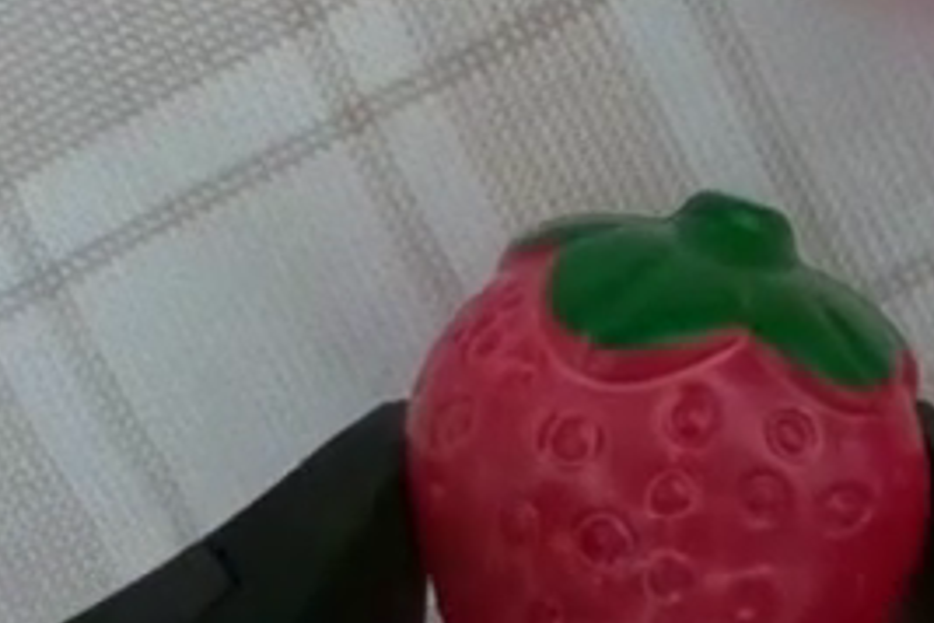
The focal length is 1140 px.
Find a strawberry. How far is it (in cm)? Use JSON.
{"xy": [666, 456], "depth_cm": 7.7}
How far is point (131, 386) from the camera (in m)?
0.113
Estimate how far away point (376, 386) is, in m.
0.112
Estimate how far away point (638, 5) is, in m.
0.107
